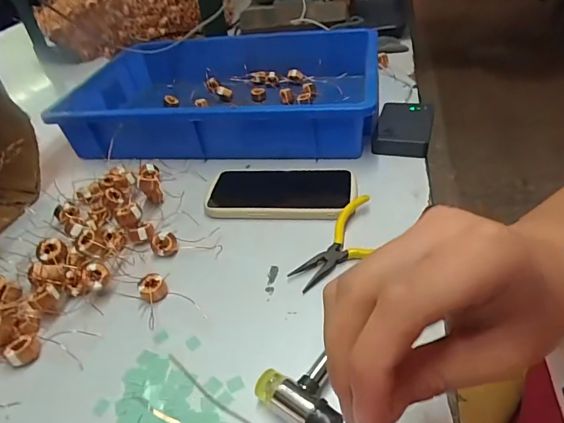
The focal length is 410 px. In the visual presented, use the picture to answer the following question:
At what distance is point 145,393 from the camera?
0.299 meters

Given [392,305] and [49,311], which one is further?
[49,311]

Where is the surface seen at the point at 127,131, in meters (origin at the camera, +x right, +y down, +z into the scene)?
(-0.193, -0.100, 0.509)

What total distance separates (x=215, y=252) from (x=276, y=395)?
174mm

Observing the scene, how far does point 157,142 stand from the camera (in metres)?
0.525

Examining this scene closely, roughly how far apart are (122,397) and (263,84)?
0.525 meters

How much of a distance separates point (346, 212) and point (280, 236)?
7.2cm

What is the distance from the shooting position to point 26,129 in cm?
44.7

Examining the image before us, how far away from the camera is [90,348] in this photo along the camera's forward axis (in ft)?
1.090

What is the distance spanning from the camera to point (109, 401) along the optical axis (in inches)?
11.79

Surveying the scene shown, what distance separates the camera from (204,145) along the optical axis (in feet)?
1.716

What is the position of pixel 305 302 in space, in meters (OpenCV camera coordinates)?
(0.020, 0.078, 0.350)

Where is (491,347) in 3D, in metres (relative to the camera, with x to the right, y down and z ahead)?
(0.076, 0.049, 0.148)

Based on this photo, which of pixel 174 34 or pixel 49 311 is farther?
pixel 174 34

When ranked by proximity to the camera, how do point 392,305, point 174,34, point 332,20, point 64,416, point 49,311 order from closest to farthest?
point 392,305, point 64,416, point 49,311, point 332,20, point 174,34

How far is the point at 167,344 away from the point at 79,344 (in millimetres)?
70

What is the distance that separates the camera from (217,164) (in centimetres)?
52.9

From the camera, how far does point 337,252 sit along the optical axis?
379 millimetres

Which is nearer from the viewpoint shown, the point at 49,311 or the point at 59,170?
the point at 49,311

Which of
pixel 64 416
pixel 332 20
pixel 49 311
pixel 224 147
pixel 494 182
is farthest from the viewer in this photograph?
pixel 494 182

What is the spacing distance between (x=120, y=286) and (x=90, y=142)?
0.235 meters

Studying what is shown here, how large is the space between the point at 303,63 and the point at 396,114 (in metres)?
0.194

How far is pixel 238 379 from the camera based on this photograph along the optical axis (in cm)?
30.4
